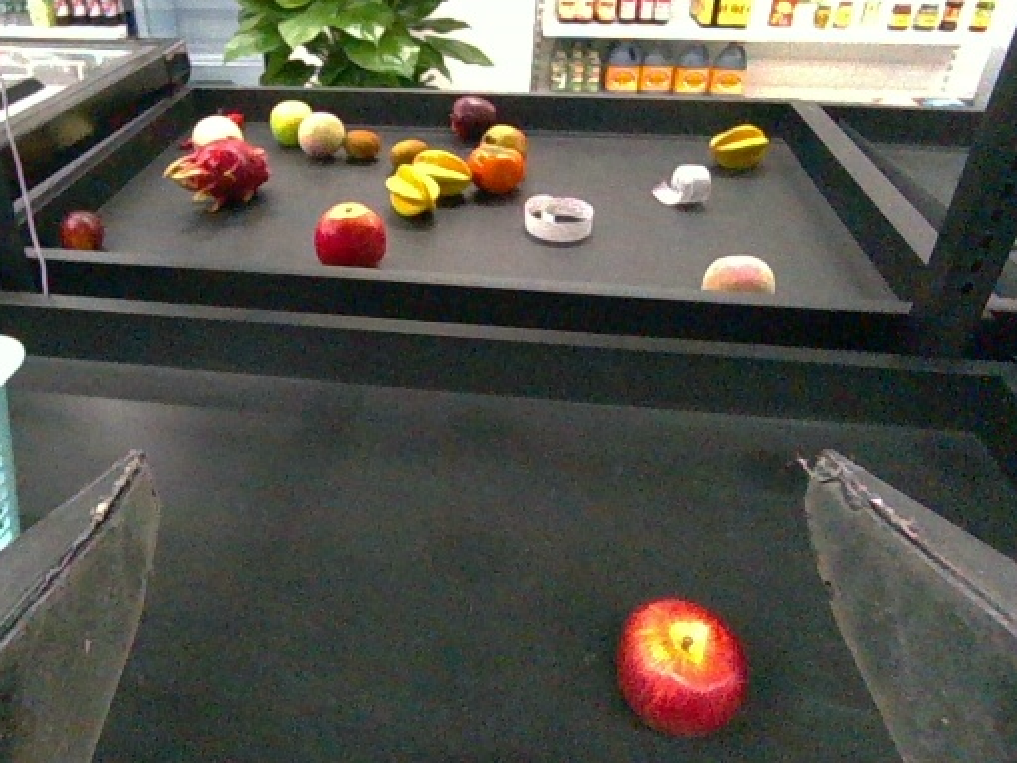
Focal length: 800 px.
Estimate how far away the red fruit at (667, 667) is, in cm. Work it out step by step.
Physical size ≈ 8.1 cm
Opposite edges: (617, 667), (745, 667)
Size in the image = 745 - 617 = 128 px
Distance = focal length × physical size / size in the image = 800 × 8.1 / 128 = 50.6 cm
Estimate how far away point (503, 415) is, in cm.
79.9
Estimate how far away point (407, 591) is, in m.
0.624
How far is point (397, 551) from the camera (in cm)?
65.7
